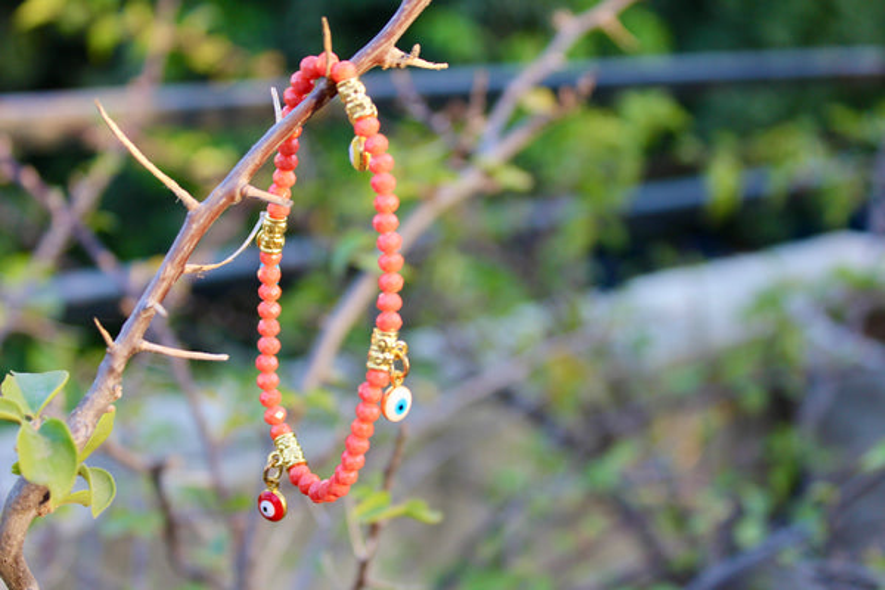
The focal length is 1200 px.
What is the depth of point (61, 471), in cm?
17.7
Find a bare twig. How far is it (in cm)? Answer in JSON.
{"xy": [148, 162], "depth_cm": 19.1}
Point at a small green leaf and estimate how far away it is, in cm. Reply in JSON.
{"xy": [47, 456], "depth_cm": 17.8}
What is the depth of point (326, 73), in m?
0.204
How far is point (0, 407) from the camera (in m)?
0.181
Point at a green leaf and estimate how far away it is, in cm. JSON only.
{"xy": [394, 511], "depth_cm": 24.6}
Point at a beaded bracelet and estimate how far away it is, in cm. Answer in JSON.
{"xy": [388, 297], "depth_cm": 22.3}
